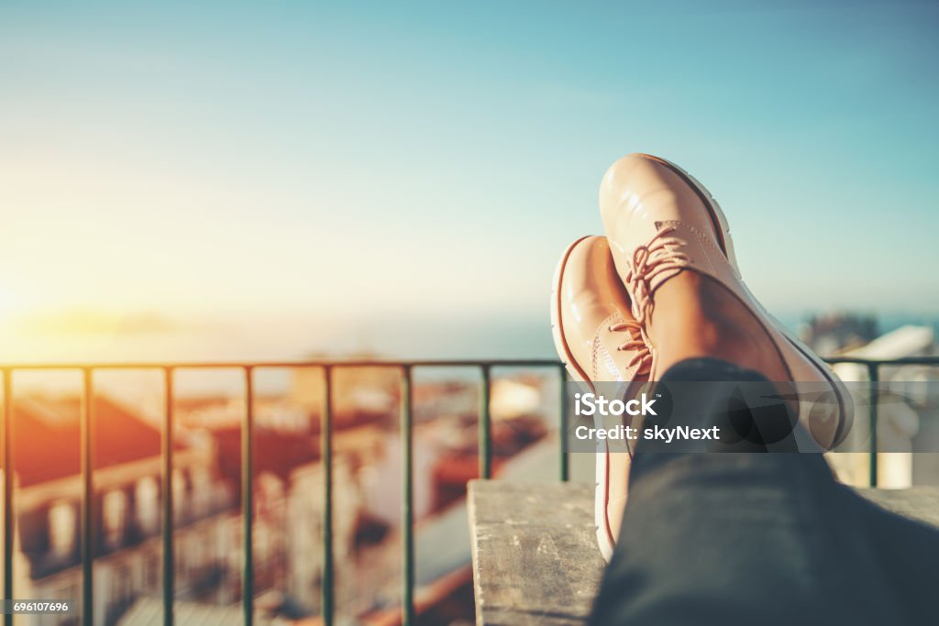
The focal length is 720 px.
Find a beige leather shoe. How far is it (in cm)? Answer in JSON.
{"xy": [599, 357], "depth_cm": 54.3}
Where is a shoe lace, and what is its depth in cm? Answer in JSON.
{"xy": [652, 269], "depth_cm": 52.0}
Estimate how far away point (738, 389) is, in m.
0.34
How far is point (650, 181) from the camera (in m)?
0.62
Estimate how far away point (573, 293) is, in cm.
61.1
